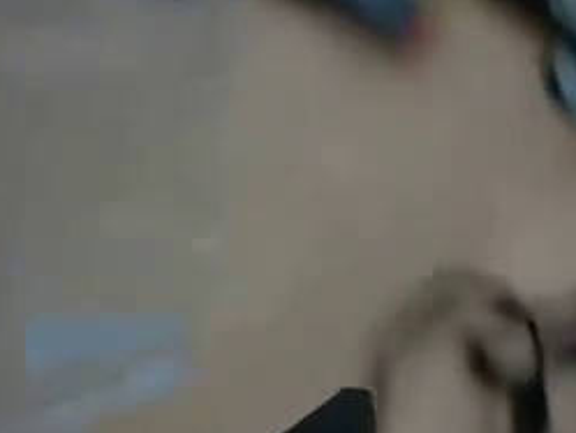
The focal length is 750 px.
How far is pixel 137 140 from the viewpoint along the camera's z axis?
0.404 m

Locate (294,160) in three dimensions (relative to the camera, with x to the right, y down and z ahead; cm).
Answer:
(0.6, -3.0, 41.9)

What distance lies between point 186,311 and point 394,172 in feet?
0.489

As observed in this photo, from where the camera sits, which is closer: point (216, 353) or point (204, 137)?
point (216, 353)

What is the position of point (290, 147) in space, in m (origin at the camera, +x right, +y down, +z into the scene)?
(0.003, -0.037, 0.424)

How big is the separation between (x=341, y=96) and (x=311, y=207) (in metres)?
0.088

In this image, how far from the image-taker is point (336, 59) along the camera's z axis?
1.556 feet

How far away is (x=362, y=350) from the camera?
1.174 ft

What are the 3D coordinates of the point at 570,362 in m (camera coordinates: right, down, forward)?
(0.150, 0.077, 0.375)

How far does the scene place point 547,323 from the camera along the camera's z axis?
1.276ft

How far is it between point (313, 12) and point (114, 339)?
10.07 inches

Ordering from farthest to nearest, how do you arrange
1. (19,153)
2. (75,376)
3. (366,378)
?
1. (19,153)
2. (366,378)
3. (75,376)

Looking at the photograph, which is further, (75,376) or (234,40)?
(234,40)

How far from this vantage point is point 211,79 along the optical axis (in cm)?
43.9

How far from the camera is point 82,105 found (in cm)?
40.9

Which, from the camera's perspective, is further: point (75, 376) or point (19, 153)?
point (19, 153)

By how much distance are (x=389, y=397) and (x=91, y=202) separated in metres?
0.166

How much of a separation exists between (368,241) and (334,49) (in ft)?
0.469

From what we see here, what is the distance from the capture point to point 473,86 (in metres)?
0.491

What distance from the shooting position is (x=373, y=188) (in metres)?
0.420

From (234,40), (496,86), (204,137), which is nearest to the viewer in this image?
(204,137)

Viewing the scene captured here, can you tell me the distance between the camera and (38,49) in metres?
0.424

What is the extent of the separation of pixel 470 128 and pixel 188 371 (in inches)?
9.42
